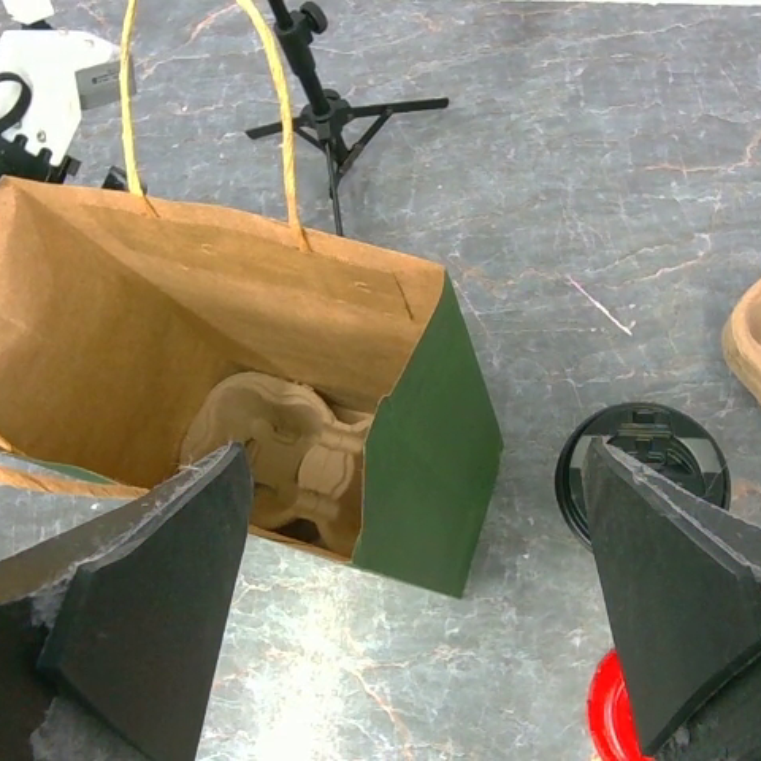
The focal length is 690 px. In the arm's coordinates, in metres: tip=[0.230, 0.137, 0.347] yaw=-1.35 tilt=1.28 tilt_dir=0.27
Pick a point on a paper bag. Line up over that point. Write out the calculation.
Paper bag: at (111, 300)
Where the gripper would land: (515, 597)
Gap right in the picture ≈ -0.200 m
Gap up in the picture ≈ 0.143 m
Picture right, in the arm's axes = (cos(yaw), sin(yaw)) = (cos(-1.35), sin(-1.35)) = (0.219, -0.976)
Picture up, in the arm's axes = (-sin(yaw), cos(yaw)) = (0.976, 0.219)
Move = gap right × picture right + gap up × picture up = -0.200 × (0.219, -0.976) + 0.143 × (0.976, 0.219) = (0.096, 0.227) m
Target = tip + move = (0.230, 0.137) + (0.096, 0.227) = (0.326, 0.364) m
Length of the move = √(0.096² + 0.227²) = 0.246 m
Already lined up (within 0.02 m)? 0.246 ≥ 0.02, so no
